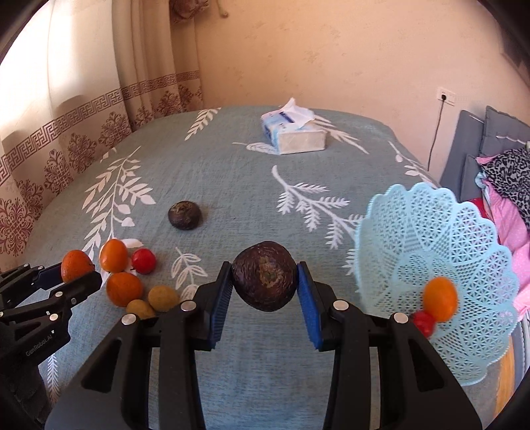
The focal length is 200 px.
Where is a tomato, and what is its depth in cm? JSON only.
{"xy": [142, 259], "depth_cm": 18.2}
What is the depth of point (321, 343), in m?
0.062
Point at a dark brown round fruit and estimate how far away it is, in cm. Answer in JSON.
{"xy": [264, 271], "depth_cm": 10.9}
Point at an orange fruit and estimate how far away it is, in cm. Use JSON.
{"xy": [124, 287], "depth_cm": 14.6}
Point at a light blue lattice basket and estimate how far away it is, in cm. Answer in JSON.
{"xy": [414, 236], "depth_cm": 18.8}
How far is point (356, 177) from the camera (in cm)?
29.4
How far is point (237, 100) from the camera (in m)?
1.020
